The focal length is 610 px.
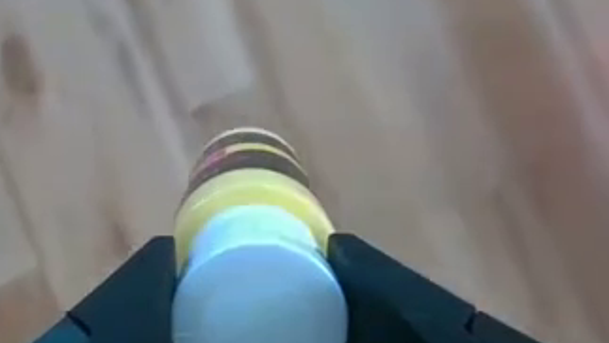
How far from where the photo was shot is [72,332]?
0.065m

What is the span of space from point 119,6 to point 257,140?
0.552ft

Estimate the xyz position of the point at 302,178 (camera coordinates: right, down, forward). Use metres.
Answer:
(-0.001, 0.001, 0.137)

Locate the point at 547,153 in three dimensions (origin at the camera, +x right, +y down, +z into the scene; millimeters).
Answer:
(103, -8, 286)

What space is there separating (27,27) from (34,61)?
1.8 centimetres

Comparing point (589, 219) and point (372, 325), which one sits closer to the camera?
point (372, 325)

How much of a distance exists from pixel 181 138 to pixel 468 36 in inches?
5.45

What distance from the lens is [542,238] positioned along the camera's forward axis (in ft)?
0.940

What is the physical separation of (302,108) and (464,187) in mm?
80

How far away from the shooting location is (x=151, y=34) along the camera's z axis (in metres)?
0.289

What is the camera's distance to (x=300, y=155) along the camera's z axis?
0.289m

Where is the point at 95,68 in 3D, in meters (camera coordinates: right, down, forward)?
(-0.104, -0.051, 0.291)

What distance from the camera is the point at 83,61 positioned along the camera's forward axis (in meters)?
0.291

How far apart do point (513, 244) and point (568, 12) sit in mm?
103

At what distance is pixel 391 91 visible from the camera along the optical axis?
287 mm

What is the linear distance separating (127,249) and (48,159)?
0.062 m

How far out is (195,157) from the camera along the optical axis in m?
0.290

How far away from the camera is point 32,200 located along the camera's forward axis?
0.293 m

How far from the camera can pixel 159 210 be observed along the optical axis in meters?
0.291
